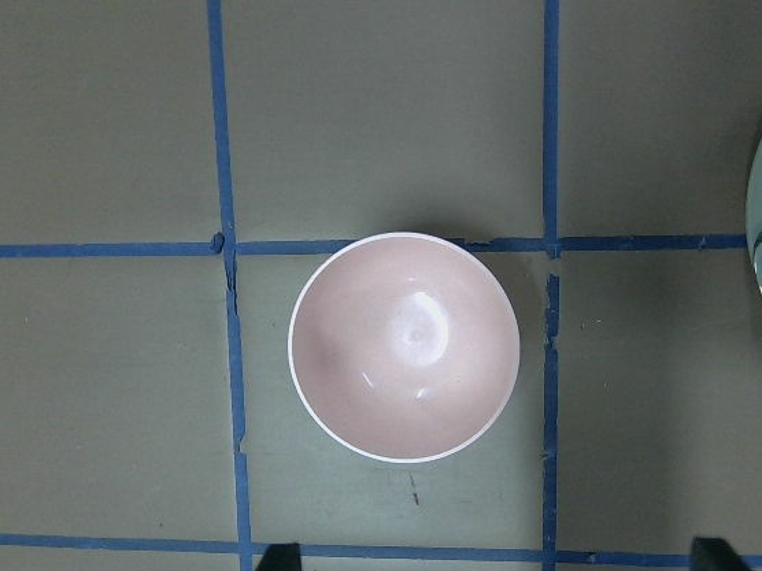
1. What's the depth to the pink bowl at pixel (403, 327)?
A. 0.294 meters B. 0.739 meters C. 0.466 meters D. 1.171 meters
C
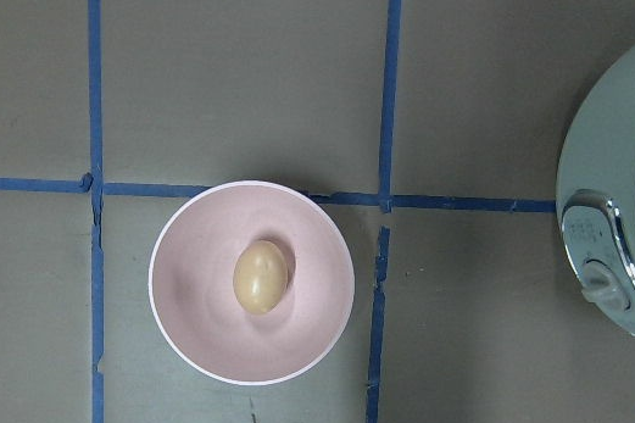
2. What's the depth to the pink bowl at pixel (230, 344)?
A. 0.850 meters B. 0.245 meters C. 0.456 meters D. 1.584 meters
C
